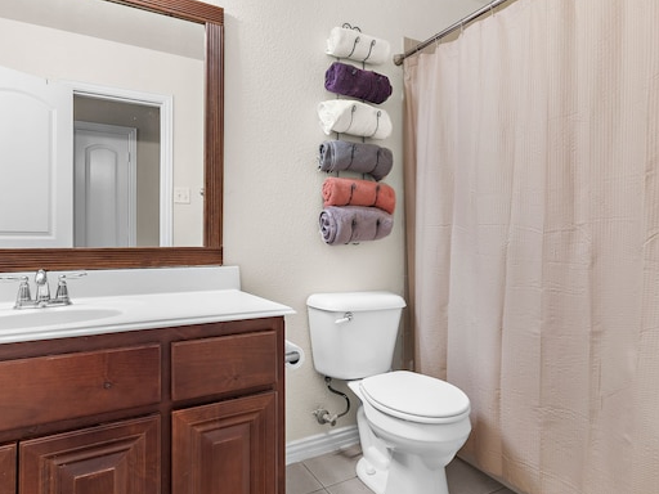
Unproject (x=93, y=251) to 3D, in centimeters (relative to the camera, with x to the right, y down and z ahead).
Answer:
(-82, 2, 133)

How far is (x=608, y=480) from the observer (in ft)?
4.21

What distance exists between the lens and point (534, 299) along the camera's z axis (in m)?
1.48

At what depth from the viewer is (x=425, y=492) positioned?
150 cm

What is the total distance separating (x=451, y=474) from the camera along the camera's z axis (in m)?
1.79

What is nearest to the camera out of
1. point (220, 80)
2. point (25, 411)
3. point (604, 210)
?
point (25, 411)

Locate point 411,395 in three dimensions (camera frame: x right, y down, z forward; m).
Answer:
(0.30, 0.55, 1.50)

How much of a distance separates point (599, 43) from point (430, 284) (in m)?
1.08

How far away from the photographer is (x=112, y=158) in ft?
4.50

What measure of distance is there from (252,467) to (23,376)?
627 millimetres

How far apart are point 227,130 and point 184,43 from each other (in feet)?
1.18

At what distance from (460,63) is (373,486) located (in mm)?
1826

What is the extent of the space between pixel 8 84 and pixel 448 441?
1.87 m

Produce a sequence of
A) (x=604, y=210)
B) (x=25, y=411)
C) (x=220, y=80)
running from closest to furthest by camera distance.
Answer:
1. (x=25, y=411)
2. (x=604, y=210)
3. (x=220, y=80)

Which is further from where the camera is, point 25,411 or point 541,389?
point 541,389

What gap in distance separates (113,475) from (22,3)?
57.9 inches

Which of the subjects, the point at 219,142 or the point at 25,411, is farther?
the point at 219,142

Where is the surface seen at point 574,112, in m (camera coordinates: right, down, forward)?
(0.81, -0.44, 1.36)

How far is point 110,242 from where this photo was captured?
4.47 ft

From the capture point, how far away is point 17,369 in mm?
812

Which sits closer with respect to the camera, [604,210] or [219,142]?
[604,210]

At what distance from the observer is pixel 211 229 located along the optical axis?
155 cm

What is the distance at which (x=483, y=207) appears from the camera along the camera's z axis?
166 cm
